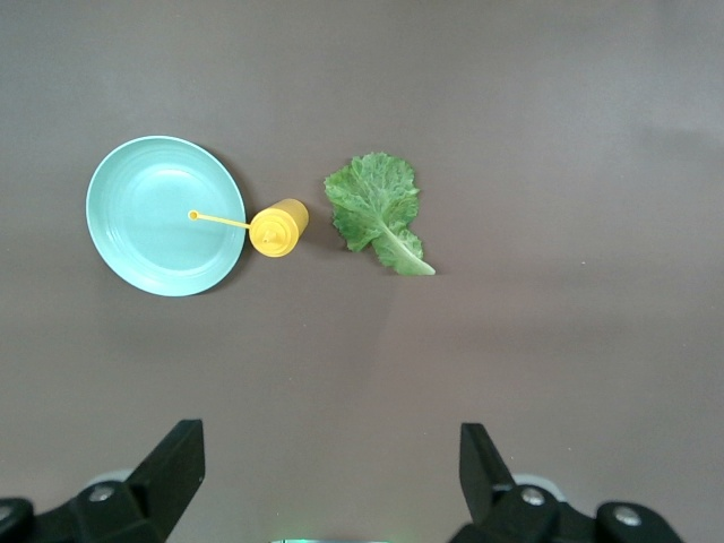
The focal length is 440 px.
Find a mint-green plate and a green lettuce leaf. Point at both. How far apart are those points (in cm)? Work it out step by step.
Mint-green plate: at (165, 216), depth ≈ 56.0 cm
Green lettuce leaf: at (376, 208), depth ≈ 53.9 cm
Offset across the image ≈ 26.9 cm
Depth offset = 56.0 - 53.9 = 2.1 cm
Total distance = √(offset across the image² + depth offset²) = √(26.9² + 2.1²) = 27.0 cm
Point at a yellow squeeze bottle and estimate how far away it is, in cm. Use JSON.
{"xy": [277, 226], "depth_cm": 41.5}
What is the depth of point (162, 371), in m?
0.61
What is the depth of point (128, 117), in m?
0.54
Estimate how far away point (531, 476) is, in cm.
65.1
